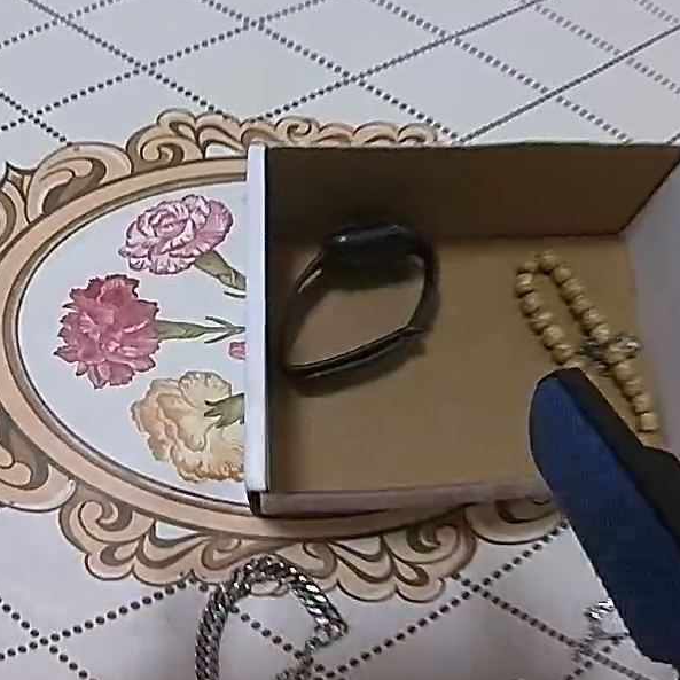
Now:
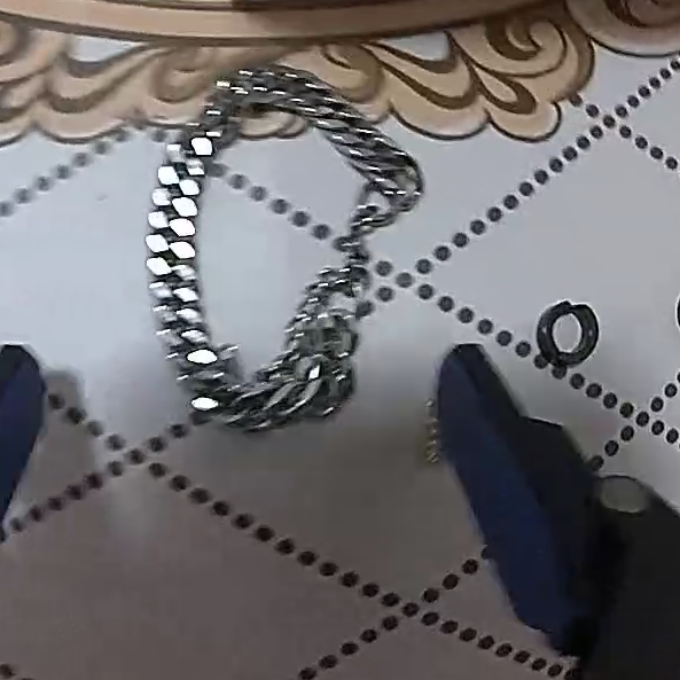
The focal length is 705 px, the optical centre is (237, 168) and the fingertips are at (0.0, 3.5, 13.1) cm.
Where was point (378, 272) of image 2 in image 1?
[316, 670]
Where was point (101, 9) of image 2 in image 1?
[173, 506]
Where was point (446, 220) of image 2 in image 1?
[359, 646]
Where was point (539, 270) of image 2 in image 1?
[410, 673]
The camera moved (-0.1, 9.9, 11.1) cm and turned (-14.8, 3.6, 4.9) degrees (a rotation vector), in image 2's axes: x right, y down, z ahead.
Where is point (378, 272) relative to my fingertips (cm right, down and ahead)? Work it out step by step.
Same point in image 1: (316, 670)
Lens distortion: too large to triangulate
Depth by eye ≈ 13.7 cm
Right of the camera = (x − centre x) × depth / focal length = (378 − 237) × 13.7 / 705 = 2.7 cm
Down from the camera = (y − centre y) × depth / focal length = (272 − 168) × 13.7 / 705 = 2.0 cm
Offset = (right, down, depth) − fingertips = (2.7, 2.0, 13.7) − (0.0, 3.5, 13.1) = (2.7, -1.5, 0.6) cm
Is that point where the fingertips would close? maybe
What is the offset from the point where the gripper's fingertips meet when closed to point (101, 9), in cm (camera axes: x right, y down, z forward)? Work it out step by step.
Same point in image 1: (173, 506)
Lens distortion: too large to triangulate
Depth by eye ≈ 15.5 cm
Right of the camera ≈ -3.1 cm
Down from the camera ≈ -3.6 cm
Offset = (right, down, depth) − fingertips = (-3.1, -3.6, 15.5) − (0.0, 3.5, 13.1) = (-3.1, -7.1, 2.4) cm
Is that point where the fingertips would close? no
